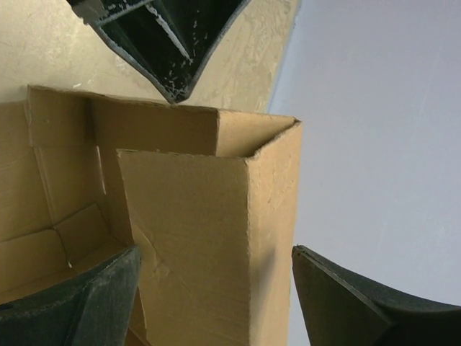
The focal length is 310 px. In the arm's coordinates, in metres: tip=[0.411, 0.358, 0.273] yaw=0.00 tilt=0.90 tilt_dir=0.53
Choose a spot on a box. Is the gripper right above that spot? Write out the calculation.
Box: at (103, 173)
Going straight down, the gripper lands at: (216, 232)
Offset right in the picture ≈ 0.061 m (measured parallel to the ground, though from here the point appears left of the landing spot)
Offset up in the picture ≈ -0.055 m (measured parallel to the ground, though from here the point appears above the landing spot)
Picture right, in the arm's axes = (cos(yaw), sin(yaw)) = (cos(0.00), sin(0.00)) = (1.000, 0.000)
Picture up, in the arm's axes = (-sin(yaw), cos(yaw)) = (0.000, 1.000)
Move = offset right * picture right + offset up * picture up = 0.061 * (1.000, 0.000) + (-0.055) * (0.000, 1.000) = (0.061, -0.055) m
New position = tip + move = (0.411, 0.358) + (0.061, -0.055) = (0.472, 0.303) m
Distance to move = sqrt(0.061^2 + (-0.055)^2) = 0.082 m
Lined up (within 0.02 m)? 0.082 >= 0.02, so no
